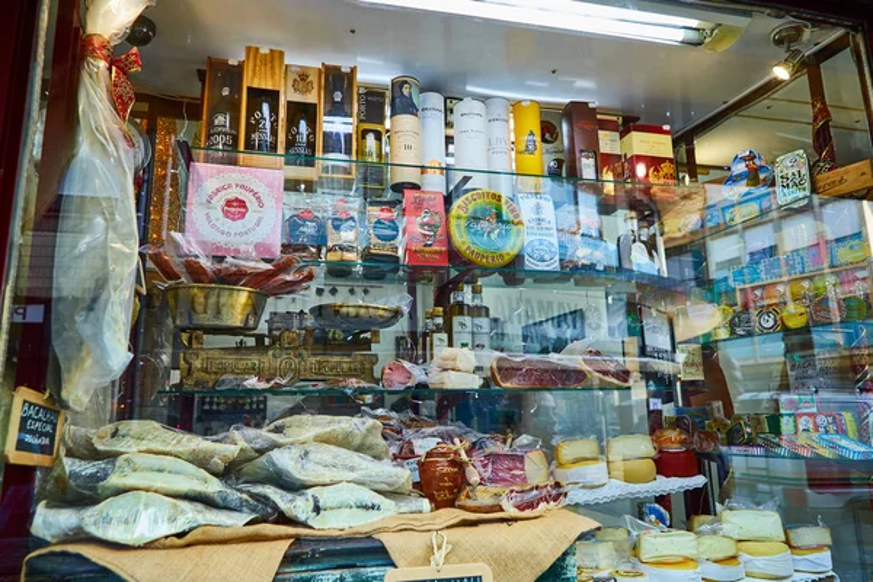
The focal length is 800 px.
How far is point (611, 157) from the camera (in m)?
2.510
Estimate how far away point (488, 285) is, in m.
2.234
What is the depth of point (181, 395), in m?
1.873
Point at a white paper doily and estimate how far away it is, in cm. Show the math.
Pixel: (633, 489)
Edges: (568, 498), (704, 480)
Size in pixels = √((704 − 568)² + (498 − 480)²) = 137 px
Real size ≈ 37.8 cm
Distance = focal length × real size / size in pixels = 800 × 37.8 / 137 = 220.7 cm
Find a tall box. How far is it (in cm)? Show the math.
Pixel: (338, 127)
Edges: (338, 192), (339, 66)
Size in pixels = √((339 − 338)² + (192 − 66)²) = 126 px
Real size ≈ 36.3 cm
Distance = focal length × real size / size in pixels = 800 × 36.3 / 126 = 230.5 cm
